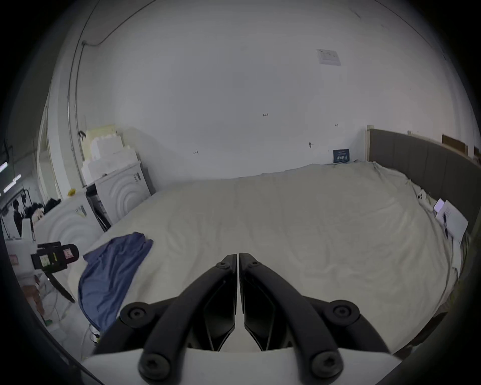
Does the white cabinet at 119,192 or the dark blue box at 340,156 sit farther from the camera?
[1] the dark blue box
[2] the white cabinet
[1] the dark blue box
